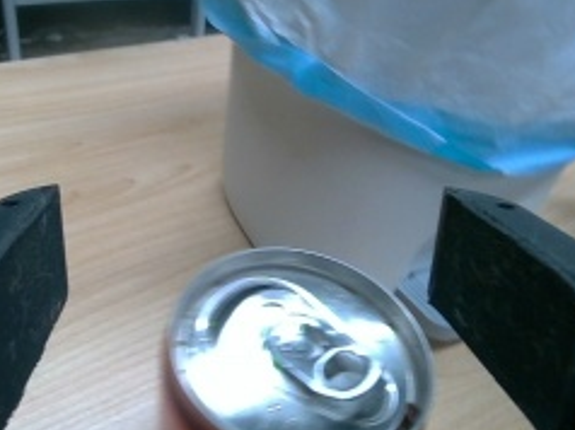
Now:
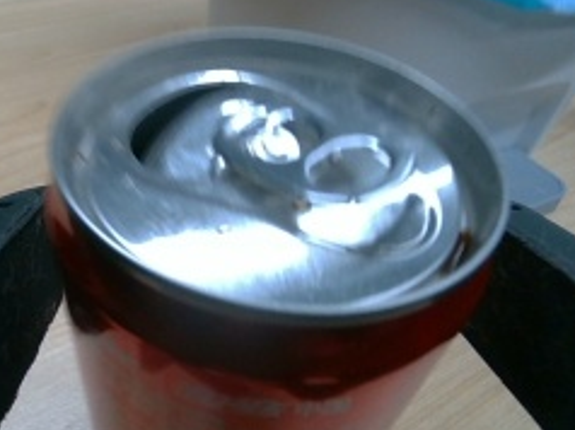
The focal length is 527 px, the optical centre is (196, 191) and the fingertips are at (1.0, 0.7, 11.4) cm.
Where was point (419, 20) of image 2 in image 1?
[401, 170]
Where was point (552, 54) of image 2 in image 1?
[509, 191]
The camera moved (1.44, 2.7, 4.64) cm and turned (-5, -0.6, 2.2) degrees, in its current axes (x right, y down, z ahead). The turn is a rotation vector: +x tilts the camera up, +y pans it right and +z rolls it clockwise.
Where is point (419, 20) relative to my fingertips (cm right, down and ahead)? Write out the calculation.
In image 1: (401, 170)
Lens distortion: small
With the camera's turn undone = (401, 170) rotated by (5, 0.6, -2.2) degrees = (407, 115)
Disparity in y = 115 - 20 = 95 px
Pixels from centre = 115 - 191 = -76 px
Depth = (focal length × move down - pixels from centre × move ahead) / disparity = (527 × 2.7 - (-76) × 4.64) / 95 = (1422.9 - (-352.64)) / 95 = 1775.54 / 95 = 18.7 cm
Right of the camera = (x - centre x) × depth / focal length = (419 - 196) × 18.7 / 527 = 7.9 cm
Down from the camera = (y - centre y) × depth / focal length = (20 - 191) × 18.7 / 527 = -6.1 cm
From the fingertips = (right, down, depth) - fingertips = (7.9, -6.1, 18.7) - (1.0, 0.7, 11.4) = (6.9, -6.8, 7.3) cm
Is that point where the fingertips would close? no
